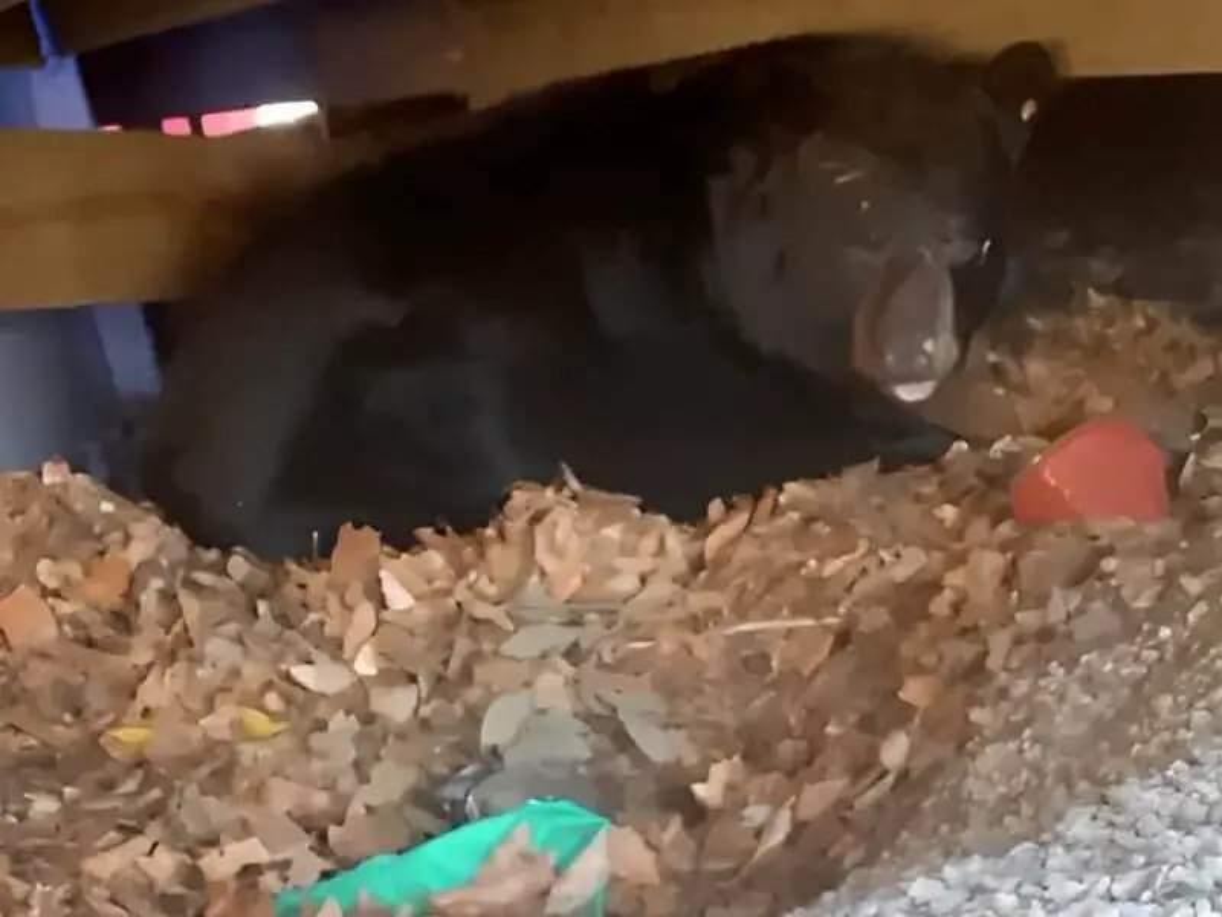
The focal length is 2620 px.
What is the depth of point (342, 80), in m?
3.114
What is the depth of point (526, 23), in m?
2.924
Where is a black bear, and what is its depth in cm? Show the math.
Location: (607, 294)
Edge pixels: (148, 447), (1011, 164)
Span in the image = sqrt((1011 - 148)**2 + (447 - 164)**2) = 908 px
Physical span ~ 98.7 cm
Depth = focal length * physical span / span in the image = 2620 * 98.7 / 908 = 284.8 cm
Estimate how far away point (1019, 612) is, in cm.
240.1
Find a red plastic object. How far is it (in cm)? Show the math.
Location: (1095, 477)
Edge pixels: (1011, 491), (1164, 465)
Span in the image = sqrt((1164 - 1011)**2 + (491 - 465)**2) = 155 px
Physical span ~ 15.1 cm
Depth = focal length * physical span / span in the image = 2620 * 15.1 / 155 = 255.2 cm
